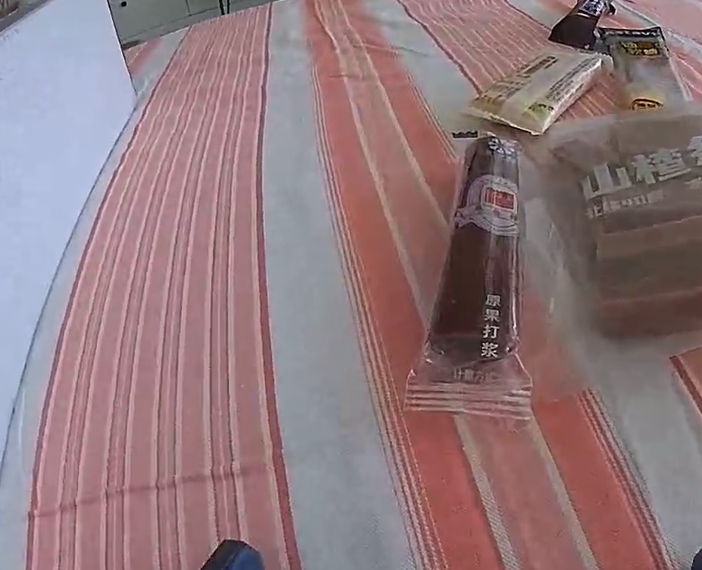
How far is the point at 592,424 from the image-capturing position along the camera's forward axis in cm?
12.4

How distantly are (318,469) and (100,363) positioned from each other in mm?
91

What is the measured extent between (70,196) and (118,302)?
0.09 m

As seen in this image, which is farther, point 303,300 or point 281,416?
point 303,300

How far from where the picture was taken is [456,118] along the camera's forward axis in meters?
0.25

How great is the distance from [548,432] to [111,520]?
0.12 m

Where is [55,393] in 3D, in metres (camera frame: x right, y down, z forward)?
(-0.103, 0.031, 0.168)

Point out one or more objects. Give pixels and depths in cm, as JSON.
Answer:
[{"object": "dark red fruit bar", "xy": [478, 265], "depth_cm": 14.9}, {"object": "yellow-black stick", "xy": [637, 63], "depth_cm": 25.6}, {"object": "cream packet", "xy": [539, 90], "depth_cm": 23.1}]

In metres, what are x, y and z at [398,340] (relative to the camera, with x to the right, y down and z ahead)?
(0.013, 0.016, 0.155)

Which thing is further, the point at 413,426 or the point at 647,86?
the point at 647,86

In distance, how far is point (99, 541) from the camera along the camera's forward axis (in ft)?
0.41

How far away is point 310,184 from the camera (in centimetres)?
22.3

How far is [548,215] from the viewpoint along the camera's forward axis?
0.18 metres

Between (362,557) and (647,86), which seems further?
(647,86)

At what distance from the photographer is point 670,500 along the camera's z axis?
0.10m

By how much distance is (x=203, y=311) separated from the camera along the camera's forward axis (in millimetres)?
180

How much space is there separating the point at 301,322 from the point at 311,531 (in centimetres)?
6.6

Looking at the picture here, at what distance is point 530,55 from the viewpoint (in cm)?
30.5
